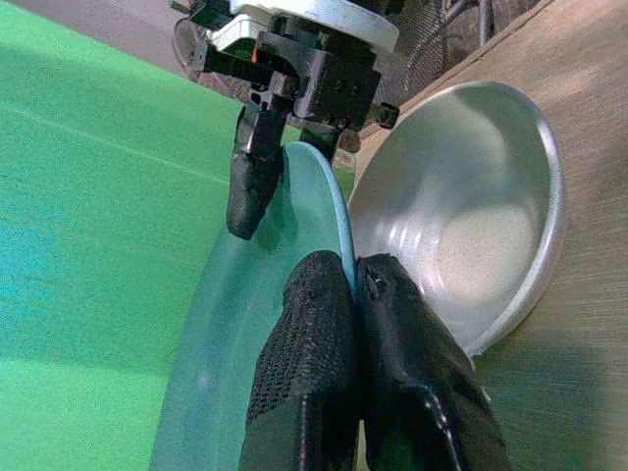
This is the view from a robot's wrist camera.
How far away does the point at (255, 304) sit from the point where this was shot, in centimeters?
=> Depth: 21.2 cm.
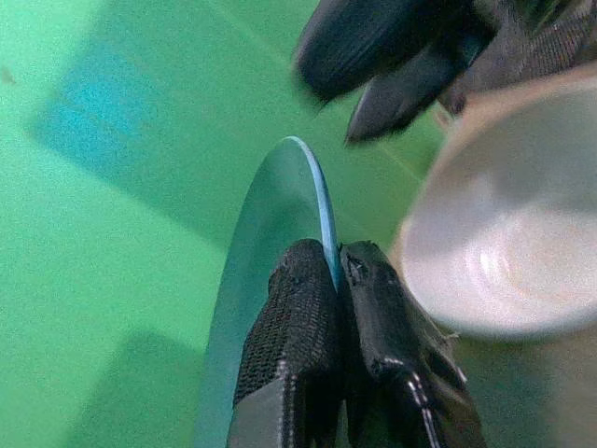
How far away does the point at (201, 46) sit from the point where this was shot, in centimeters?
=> Depth: 31.3 cm.
